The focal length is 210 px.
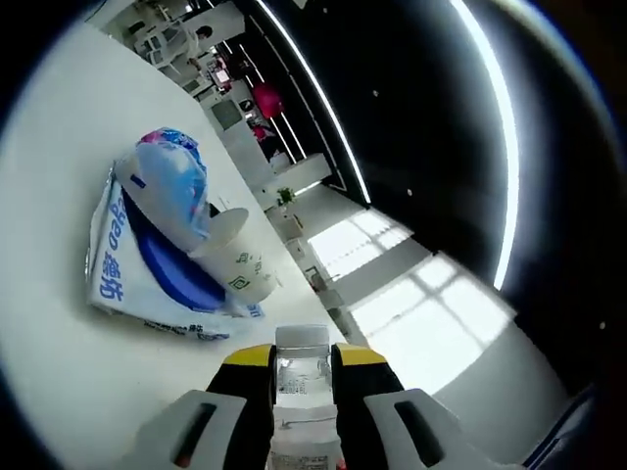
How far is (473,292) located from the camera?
2.15 m

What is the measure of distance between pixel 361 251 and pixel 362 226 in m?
0.84

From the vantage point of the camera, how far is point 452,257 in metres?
2.80

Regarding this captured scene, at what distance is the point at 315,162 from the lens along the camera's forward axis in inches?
209.91

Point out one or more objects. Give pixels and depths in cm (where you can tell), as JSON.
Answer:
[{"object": "table", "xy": [59, 157]}, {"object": "blue-and-white tissue pack", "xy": [147, 269], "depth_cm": 11.4}, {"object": "crumpled blue bag", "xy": [171, 181], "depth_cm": 12.1}, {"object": "clear water bottle", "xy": [302, 372]}, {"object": "white paper cup", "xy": [235, 259], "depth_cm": 17.2}]

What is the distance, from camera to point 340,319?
8.164 feet

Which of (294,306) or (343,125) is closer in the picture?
(294,306)

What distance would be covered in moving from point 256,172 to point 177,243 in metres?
1.21

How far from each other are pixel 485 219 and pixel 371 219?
286.3 centimetres

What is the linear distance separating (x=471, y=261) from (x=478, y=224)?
2.260 ft

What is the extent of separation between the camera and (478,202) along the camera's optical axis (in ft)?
6.04

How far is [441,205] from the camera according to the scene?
2571mm

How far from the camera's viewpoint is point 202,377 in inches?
4.74

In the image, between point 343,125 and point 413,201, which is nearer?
point 413,201

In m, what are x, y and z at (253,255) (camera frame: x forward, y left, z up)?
(0.183, 0.051, -0.006)

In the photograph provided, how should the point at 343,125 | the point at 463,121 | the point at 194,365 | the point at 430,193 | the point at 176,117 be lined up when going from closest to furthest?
the point at 194,365, the point at 176,117, the point at 463,121, the point at 430,193, the point at 343,125

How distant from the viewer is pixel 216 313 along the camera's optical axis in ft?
0.55

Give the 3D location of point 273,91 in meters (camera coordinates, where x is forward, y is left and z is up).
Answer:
(2.777, 0.609, 2.697)
